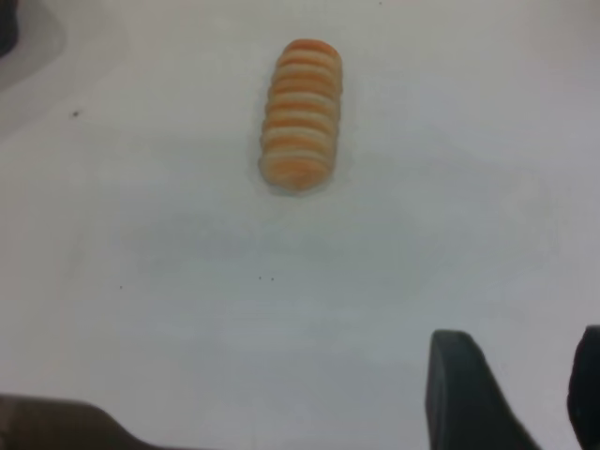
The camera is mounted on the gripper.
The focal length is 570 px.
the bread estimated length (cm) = 14
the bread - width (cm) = 6
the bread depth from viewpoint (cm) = 46
